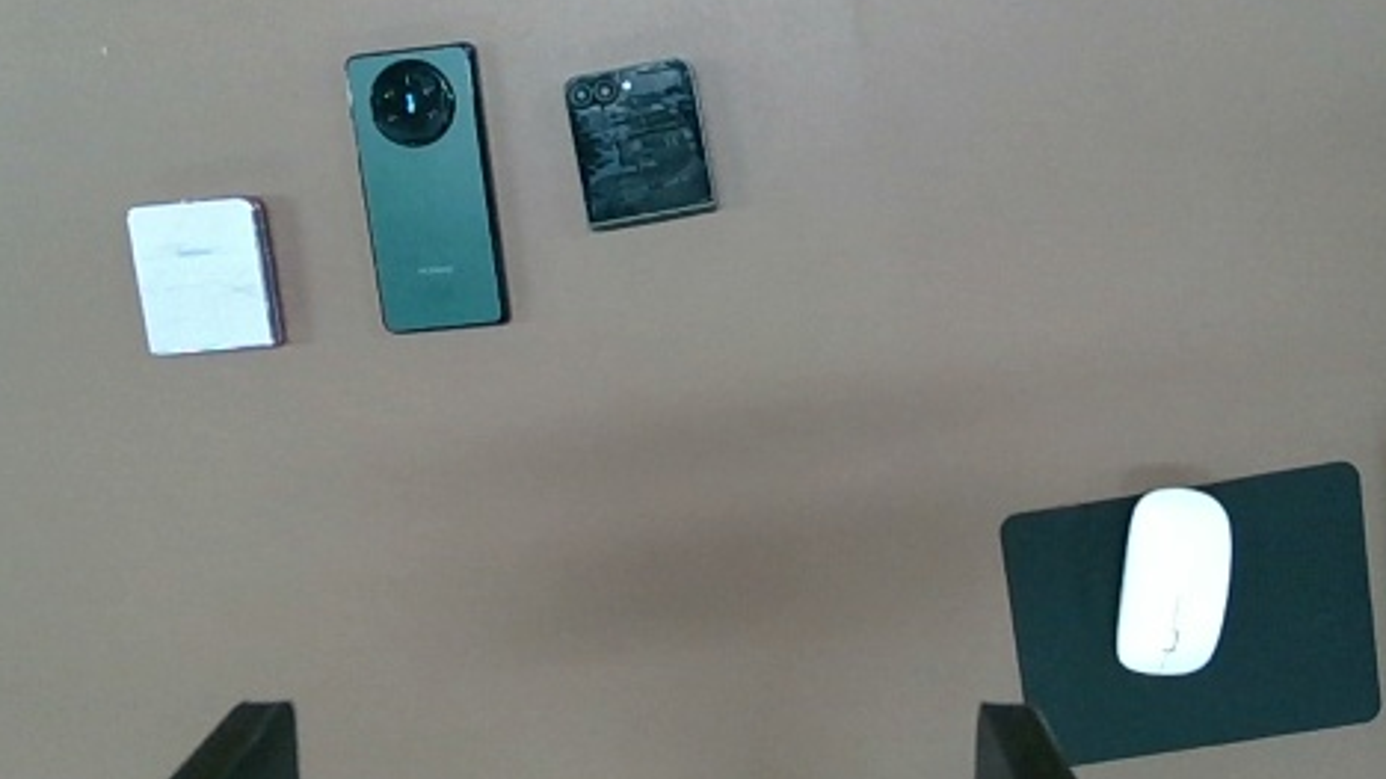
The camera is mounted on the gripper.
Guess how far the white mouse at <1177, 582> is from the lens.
64.6 cm.
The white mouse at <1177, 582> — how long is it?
11.2 cm.
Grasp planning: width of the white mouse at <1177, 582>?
5.7 cm.
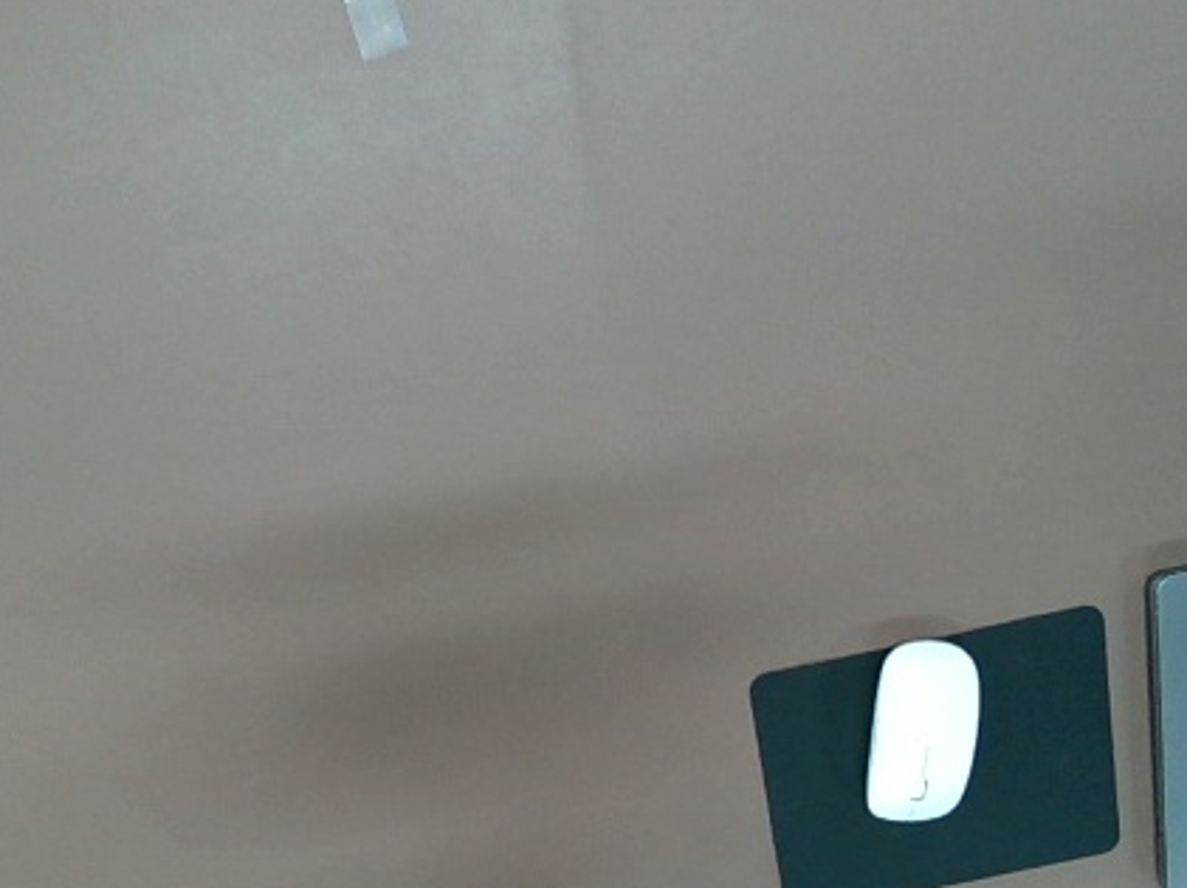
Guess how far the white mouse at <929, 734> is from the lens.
61.8 cm.
